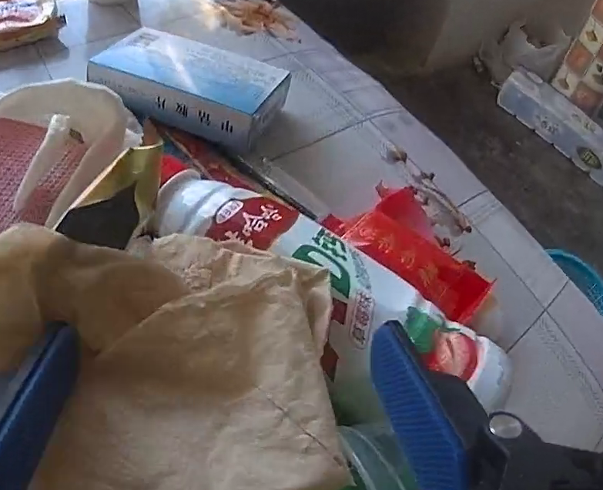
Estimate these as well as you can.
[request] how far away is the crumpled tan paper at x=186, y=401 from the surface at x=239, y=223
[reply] ~10.0 cm
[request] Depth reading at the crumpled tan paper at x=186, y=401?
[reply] ~11.1 cm
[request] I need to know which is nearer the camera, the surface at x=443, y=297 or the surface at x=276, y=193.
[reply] The surface at x=443, y=297
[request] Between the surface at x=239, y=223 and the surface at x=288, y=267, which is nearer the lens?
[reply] The surface at x=288, y=267
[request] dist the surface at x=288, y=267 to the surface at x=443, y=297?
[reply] ~13.4 cm
